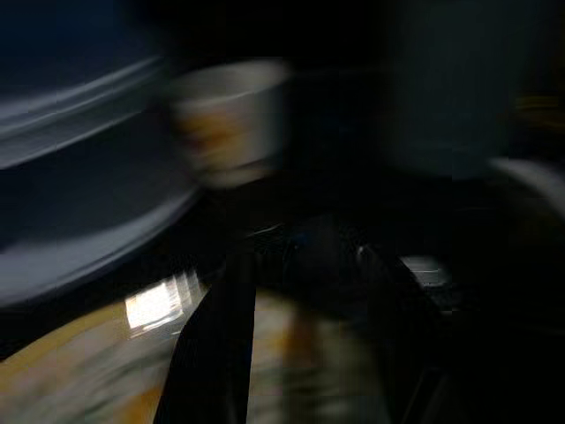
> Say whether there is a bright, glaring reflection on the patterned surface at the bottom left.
Yes, there is.
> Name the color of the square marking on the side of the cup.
The marking is orange-yellow, but it isn't clearly square.
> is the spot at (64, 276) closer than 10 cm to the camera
No
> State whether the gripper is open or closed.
It looks open.
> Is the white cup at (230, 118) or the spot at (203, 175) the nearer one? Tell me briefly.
It looks like the white cup at (230, 118) is nearer.
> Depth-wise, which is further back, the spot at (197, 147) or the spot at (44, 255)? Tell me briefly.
Probably the spot at (197, 147).
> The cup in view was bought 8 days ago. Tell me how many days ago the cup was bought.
The cup was bought 8 days ago.
